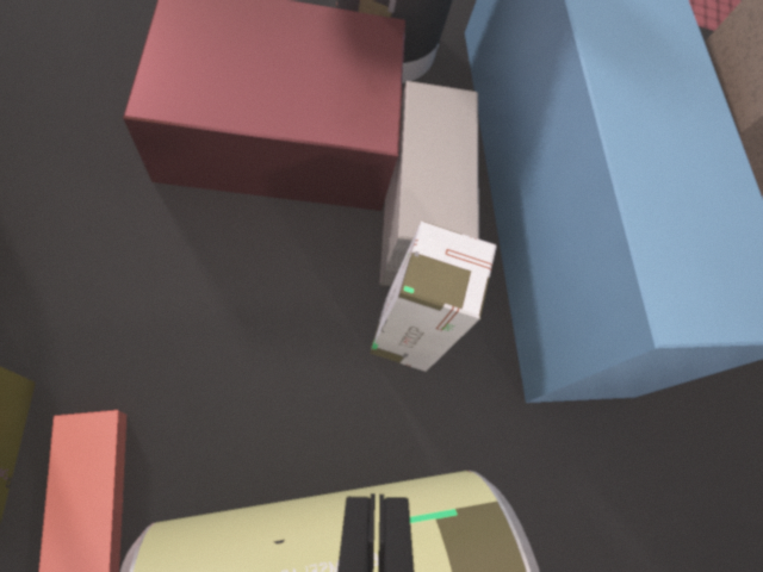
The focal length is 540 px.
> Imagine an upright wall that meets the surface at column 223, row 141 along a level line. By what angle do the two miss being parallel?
Approx. 0 deg.
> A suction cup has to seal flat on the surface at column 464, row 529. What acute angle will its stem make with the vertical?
Approx. 36 deg.
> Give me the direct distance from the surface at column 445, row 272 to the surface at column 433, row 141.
Approx. 0.074 meters.
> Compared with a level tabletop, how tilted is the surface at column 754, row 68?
Approx. 90 deg.
